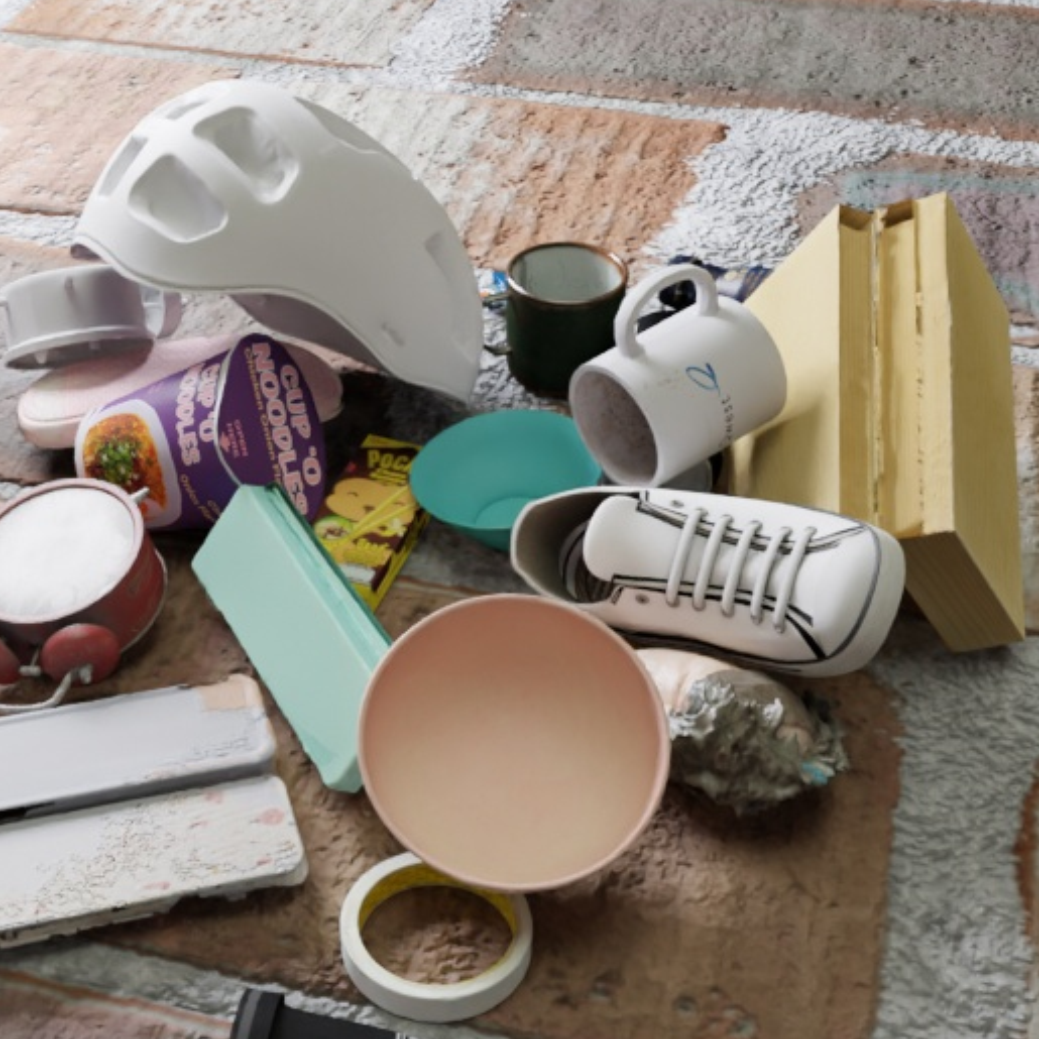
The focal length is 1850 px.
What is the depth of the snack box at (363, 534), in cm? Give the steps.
Opposite edges: (415, 446), (346, 578)
Real span across the line of sight ~ 9.4 cm
Span in the image = sqrt((415 - 346)**2 + (578 - 446)**2) = 149 px
Depth = focal length * real span / span in the image = 1850 * 9.4 / 149 = 116.7 cm
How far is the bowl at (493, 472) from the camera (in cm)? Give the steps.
Opposite edges: (432, 518), (568, 416)
Real span across the line of sight ~ 10.7 cm
Span in the image = sqrt((568 - 432)**2 + (518 - 416)**2) = 170 px
Depth = focal length * real span / span in the image = 1850 * 10.7 / 170 = 116.4 cm
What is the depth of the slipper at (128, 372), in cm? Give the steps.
Opposite edges: (15, 408), (336, 372)
Real span across the line of sight ~ 21.8 cm
Span in the image = sqrt((336 - 15)**2 + (408 - 372)**2) = 323 px
Depth = focal length * real span / span in the image = 1850 * 21.8 / 323 = 124.9 cm
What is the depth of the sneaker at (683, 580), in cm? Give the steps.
Opposite edges: (514, 523), (895, 615)
Real span across the line of sight ~ 21.2 cm
Span in the image = sqrt((895 - 514)**2 + (615 - 523)**2) = 392 px
Depth = focal length * real span / span in the image = 1850 * 21.2 / 392 = 100.1 cm
